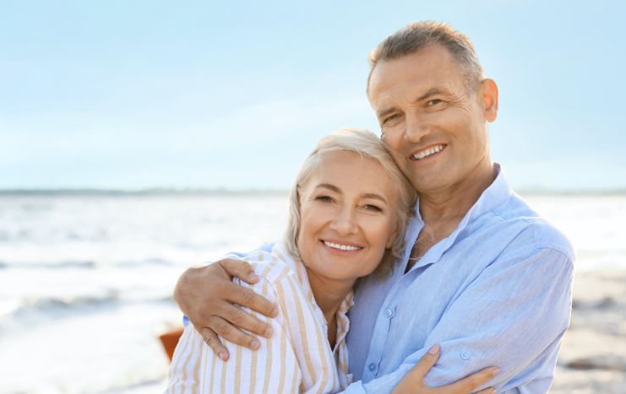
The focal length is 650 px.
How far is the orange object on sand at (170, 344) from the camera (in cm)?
338.9
